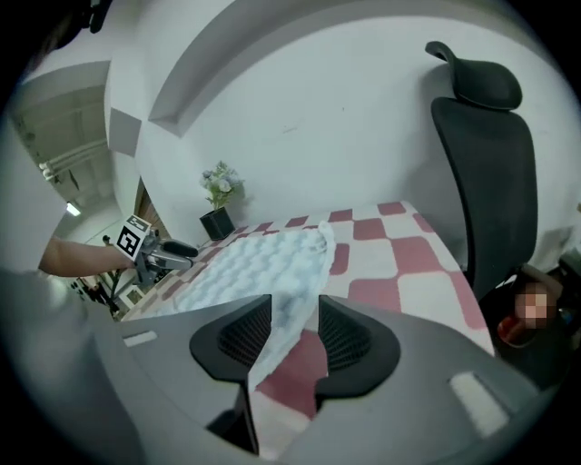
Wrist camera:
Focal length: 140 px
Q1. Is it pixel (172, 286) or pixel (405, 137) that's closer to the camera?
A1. Pixel (405, 137).

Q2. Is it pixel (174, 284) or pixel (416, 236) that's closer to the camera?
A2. Pixel (416, 236).

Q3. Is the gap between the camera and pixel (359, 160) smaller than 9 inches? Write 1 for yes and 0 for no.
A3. 0

